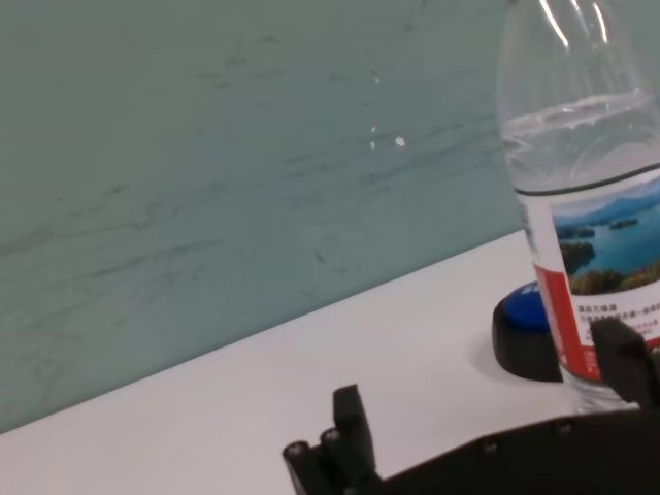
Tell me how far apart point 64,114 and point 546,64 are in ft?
1.281

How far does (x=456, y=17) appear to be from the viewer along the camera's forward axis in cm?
56.5

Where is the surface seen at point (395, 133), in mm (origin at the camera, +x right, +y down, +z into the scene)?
(53, -116, 572)

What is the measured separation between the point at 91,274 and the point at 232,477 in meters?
0.248

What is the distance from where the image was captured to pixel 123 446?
1.449ft

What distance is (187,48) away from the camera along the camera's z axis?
0.509m

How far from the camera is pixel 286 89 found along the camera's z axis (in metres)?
0.538

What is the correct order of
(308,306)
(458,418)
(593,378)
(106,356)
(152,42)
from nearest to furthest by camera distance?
1. (593,378)
2. (458,418)
3. (152,42)
4. (106,356)
5. (308,306)

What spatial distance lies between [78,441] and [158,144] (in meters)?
0.242

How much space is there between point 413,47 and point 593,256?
1.181 feet

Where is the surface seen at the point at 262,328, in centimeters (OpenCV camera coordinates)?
(-7.0, 6.4, 57.5)

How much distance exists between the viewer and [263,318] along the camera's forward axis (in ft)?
1.881

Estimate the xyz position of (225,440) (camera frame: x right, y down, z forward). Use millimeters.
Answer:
(-73, 118, 404)

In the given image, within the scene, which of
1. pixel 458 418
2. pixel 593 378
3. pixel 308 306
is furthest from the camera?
pixel 308 306

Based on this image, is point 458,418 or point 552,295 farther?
point 458,418

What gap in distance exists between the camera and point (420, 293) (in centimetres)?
54.5

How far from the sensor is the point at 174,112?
1.697 ft

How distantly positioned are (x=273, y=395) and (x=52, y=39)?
32.0cm

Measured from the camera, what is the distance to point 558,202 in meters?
0.255

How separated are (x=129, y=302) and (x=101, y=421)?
0.331 feet

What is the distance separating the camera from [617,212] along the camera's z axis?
247 millimetres

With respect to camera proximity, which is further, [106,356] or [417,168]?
[417,168]

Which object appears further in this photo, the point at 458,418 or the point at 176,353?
the point at 176,353
